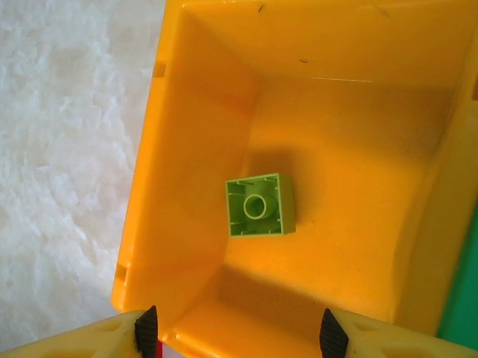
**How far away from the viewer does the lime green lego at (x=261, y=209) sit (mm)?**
176

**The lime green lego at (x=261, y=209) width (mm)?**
35

